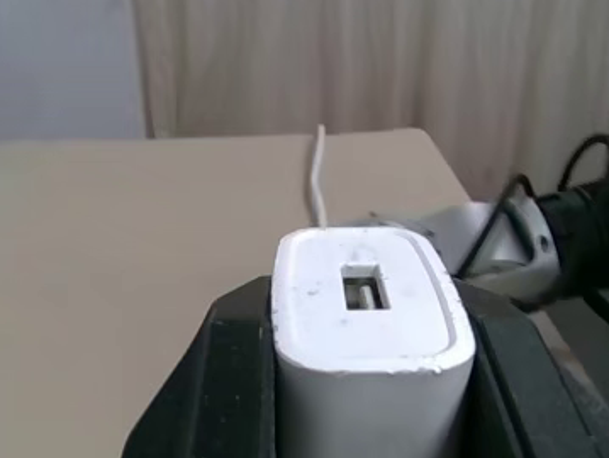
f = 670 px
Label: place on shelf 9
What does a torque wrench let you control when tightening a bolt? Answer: How much turning force is applied
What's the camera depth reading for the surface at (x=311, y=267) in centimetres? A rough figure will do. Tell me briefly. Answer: Around 8 cm.
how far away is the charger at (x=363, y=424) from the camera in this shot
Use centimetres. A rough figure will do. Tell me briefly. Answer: Looks like 7 cm.
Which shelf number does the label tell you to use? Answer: Shelf 9
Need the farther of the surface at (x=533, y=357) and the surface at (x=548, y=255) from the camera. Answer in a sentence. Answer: The surface at (x=548, y=255) is further.
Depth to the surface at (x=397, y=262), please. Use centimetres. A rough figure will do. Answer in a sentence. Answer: It's 9 cm away.
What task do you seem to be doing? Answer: I seem to be holding a white block with a port and moving it over the table, perhaps to plug in a cable.
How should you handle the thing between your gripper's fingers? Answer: Grip its sides firmly but gently, keeping the slot clear.
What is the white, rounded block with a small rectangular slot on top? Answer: It looks like a USB power adapter.
